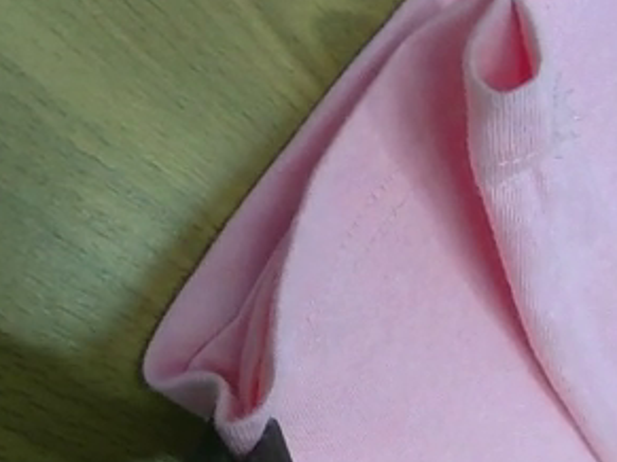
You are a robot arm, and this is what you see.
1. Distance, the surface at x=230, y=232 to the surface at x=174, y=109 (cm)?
about 2.3 cm
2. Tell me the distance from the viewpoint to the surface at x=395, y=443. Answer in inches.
about 6.7 in
